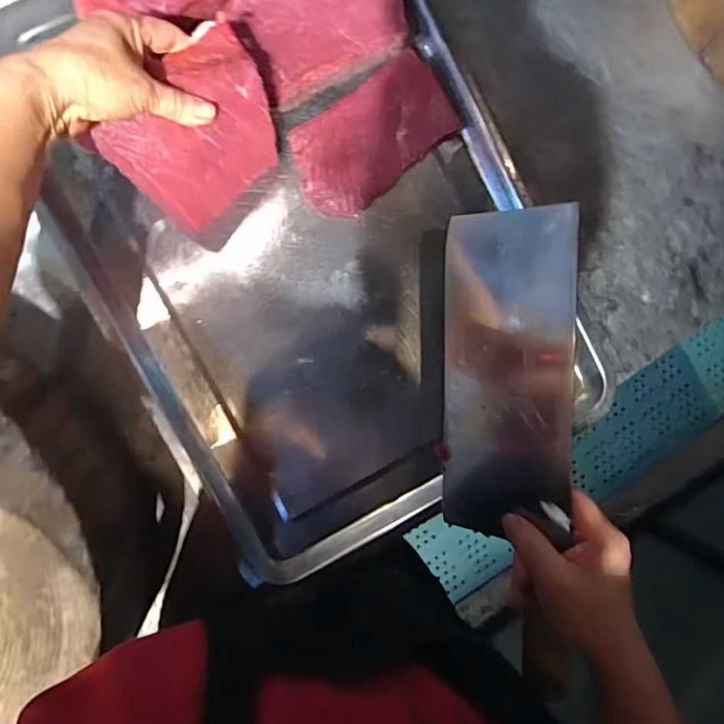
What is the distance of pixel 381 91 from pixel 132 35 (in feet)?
0.669

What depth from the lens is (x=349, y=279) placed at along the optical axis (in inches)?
19.40

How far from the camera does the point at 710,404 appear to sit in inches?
52.88

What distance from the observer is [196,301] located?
48.0 centimetres

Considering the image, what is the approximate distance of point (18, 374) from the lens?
43.2 cm

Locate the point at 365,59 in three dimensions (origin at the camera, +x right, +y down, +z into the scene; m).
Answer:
(0.003, -0.274, 0.475)

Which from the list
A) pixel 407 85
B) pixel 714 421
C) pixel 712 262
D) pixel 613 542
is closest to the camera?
pixel 613 542

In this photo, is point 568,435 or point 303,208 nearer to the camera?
point 568,435

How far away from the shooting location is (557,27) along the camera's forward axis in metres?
0.502

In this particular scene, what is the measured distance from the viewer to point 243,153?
0.427 m

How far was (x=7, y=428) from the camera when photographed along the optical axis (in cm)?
36.4

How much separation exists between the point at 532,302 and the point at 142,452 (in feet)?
1.181

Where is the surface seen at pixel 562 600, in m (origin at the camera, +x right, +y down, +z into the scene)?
(0.130, 0.154, 0.334)

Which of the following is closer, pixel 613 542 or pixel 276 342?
pixel 613 542

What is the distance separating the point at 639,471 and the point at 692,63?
1080 mm

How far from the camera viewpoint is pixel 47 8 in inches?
18.56

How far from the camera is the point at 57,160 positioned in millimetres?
461

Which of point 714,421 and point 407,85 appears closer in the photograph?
point 407,85

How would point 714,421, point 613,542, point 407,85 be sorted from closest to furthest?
point 613,542
point 407,85
point 714,421

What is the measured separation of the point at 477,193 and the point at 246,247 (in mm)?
222

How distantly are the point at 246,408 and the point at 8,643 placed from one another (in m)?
0.238

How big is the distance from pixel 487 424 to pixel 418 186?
233 mm

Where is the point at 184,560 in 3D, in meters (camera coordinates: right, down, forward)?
(-0.162, 0.181, 0.481)
